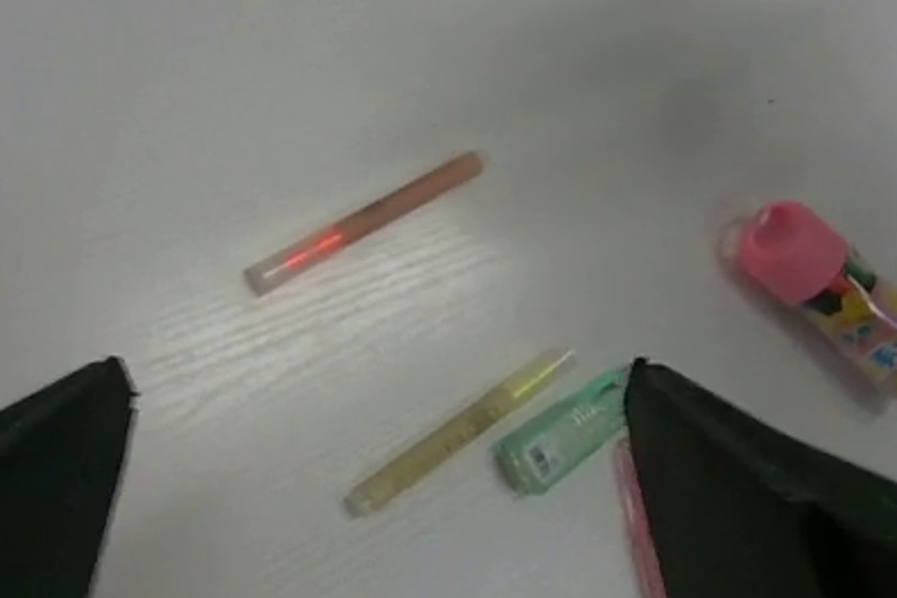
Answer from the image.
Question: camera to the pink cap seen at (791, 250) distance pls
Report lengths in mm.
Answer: Roughly 431 mm.

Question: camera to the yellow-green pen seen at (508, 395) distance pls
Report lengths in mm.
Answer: Roughly 378 mm.

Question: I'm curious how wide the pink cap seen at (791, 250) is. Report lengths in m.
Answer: Probably around 0.046 m.

